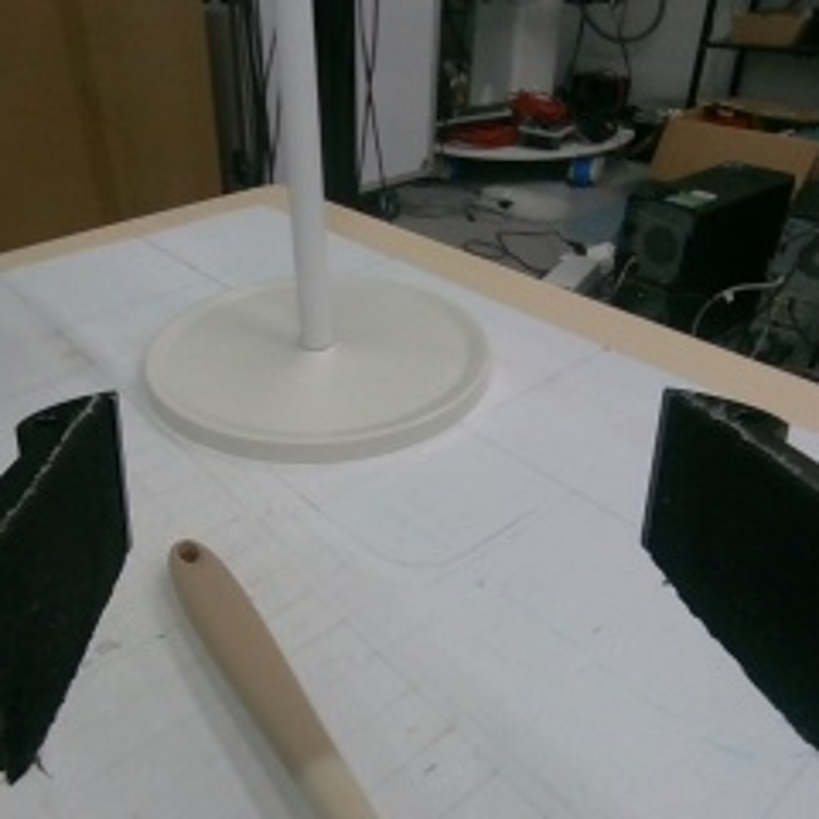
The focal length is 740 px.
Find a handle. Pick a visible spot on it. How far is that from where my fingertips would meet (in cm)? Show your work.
Where the fingertips would meet: at (368, 451), depth ≈ 11.2 cm
Handle: at (261, 673), depth ≈ 25.0 cm
Ahead = object depth − fingertip depth = 25.0 − 11.2 = 13.8 cm
Right of the fingertips ≈ -2.5 cm
Down from the fingertips ≈ 8.3 cm
Total distance = √(ahead² + right² + down²) = √(13.8² + (-2.5)² + 8.3²) = 16.3 cm
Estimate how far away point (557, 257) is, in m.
2.21
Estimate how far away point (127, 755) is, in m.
0.25
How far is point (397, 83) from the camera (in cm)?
251.4
